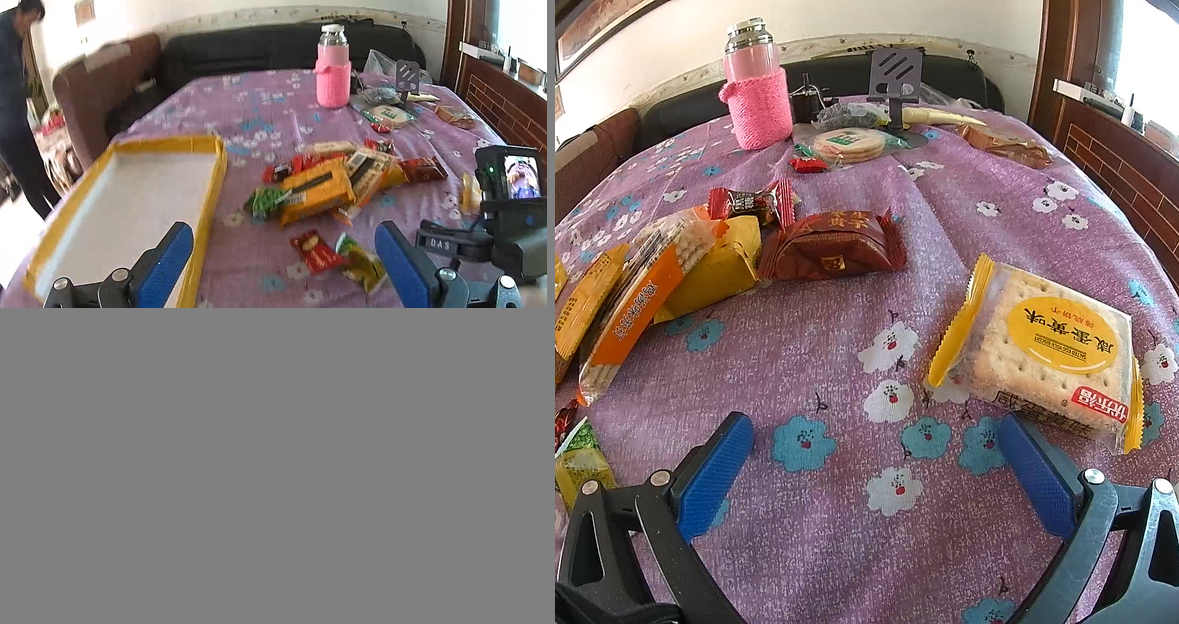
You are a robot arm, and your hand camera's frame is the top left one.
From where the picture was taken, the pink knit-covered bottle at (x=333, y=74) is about 0.491 m away.
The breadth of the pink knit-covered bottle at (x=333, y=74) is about 0.079 m.
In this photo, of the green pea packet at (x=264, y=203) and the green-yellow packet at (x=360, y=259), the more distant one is the green pea packet.
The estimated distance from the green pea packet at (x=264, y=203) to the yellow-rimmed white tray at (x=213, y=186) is 0.067 m.
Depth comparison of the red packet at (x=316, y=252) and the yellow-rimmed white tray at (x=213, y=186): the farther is the yellow-rimmed white tray.
